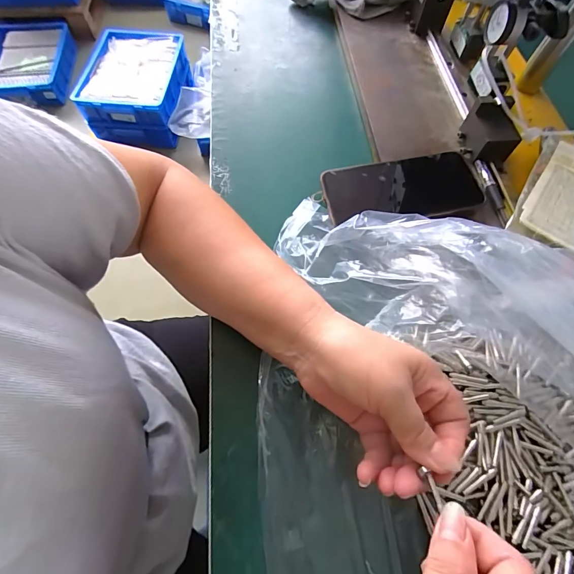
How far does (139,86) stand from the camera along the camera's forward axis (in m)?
1.32

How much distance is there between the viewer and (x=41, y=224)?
22.9 cm

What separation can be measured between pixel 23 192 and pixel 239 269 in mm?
142

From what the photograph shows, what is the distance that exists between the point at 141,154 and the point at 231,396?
0.22 m

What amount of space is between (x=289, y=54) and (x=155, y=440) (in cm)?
52.0

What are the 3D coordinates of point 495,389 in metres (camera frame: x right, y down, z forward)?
(0.173, 0.082, 0.300)

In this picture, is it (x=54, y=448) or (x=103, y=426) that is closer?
(x=54, y=448)

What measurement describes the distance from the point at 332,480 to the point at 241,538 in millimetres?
73

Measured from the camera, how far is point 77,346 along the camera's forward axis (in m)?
0.23

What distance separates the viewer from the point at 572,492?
0.28 m

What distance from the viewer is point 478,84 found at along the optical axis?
0.42m

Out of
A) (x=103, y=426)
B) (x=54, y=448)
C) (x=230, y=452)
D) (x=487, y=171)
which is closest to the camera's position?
(x=54, y=448)

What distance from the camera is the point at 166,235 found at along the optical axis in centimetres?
29.5

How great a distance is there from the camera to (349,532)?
276mm

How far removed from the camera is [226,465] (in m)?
0.29

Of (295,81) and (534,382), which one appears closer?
(534,382)

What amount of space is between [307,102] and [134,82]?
120.4 centimetres

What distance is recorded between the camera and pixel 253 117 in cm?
43.6

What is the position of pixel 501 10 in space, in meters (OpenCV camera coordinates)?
(0.209, -0.269, 0.309)

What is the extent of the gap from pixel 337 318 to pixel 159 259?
0.546 feet

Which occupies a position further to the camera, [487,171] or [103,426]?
[487,171]

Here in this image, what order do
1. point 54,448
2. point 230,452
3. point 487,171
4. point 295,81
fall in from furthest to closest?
point 295,81 > point 487,171 > point 230,452 > point 54,448

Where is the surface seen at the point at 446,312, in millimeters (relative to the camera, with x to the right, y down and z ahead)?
(128, 19, 286)
